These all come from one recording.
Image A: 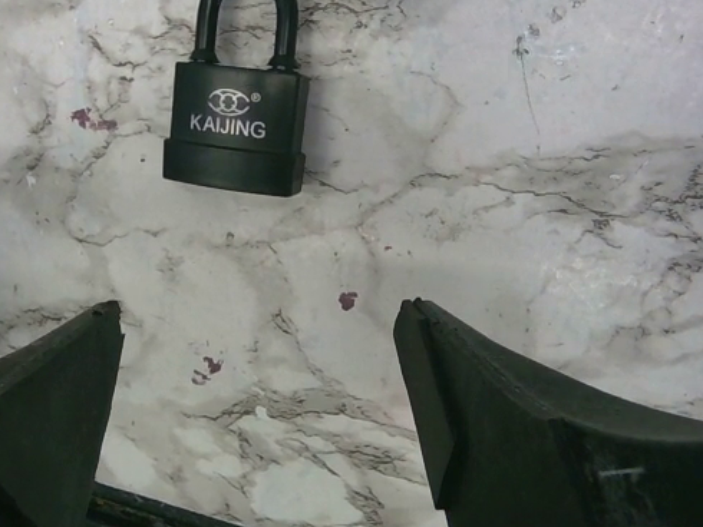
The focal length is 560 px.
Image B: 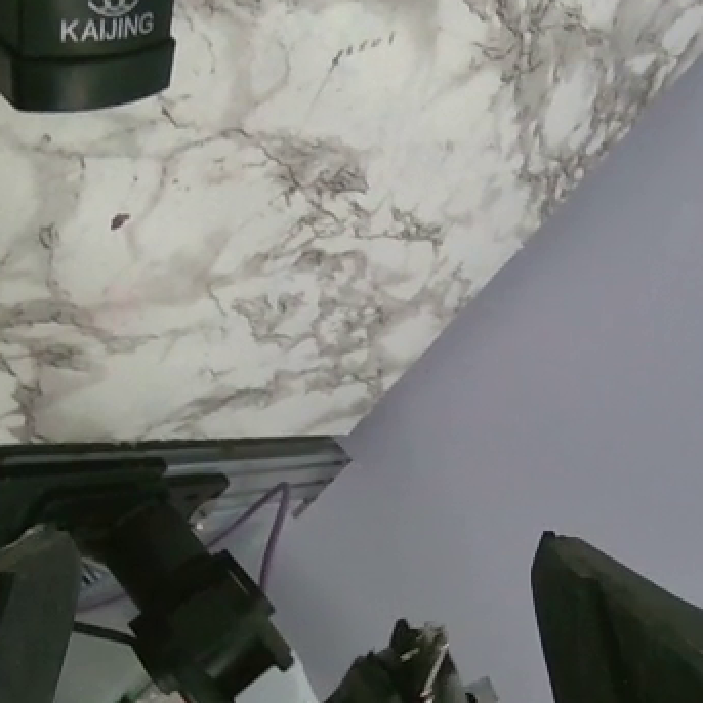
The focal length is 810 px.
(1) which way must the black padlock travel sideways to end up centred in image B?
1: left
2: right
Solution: 2
